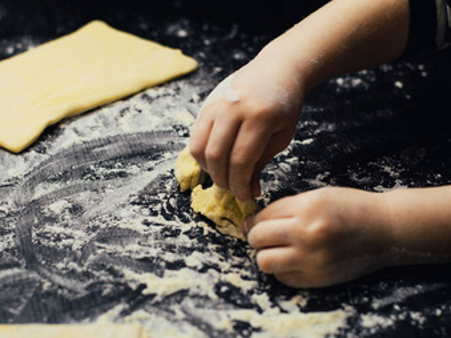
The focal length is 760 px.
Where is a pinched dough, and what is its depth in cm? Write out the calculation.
Position in the image: (212, 197)
Edges: (177, 163), (244, 237)
Size in the image = sqrt((244 - 177)^2 + (237 - 163)^2) = 100 px
True size ≈ 6.1 cm
Distance from the camera = focal length * true size / size in the image = 760 * 6.1 / 100 = 46.4 cm
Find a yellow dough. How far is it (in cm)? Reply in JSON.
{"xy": [57, 83], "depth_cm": 56.7}
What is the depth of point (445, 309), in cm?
42.7
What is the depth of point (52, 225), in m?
0.467
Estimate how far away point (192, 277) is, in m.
0.438
